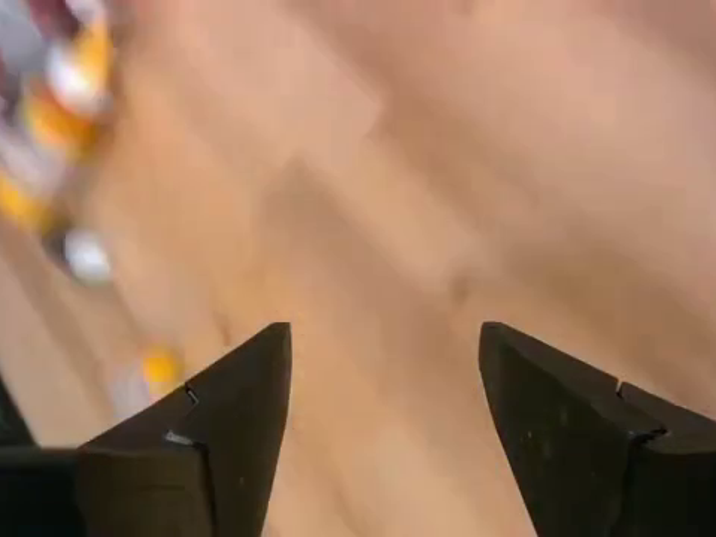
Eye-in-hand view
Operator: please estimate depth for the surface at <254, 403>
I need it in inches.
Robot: 2.9 inches.
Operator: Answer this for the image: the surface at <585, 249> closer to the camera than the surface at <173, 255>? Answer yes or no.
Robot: Yes.
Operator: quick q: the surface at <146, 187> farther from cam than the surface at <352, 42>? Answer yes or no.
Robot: Yes.
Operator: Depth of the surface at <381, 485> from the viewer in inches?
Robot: 8.0 inches.
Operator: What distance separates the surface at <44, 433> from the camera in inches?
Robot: 12.5 inches.
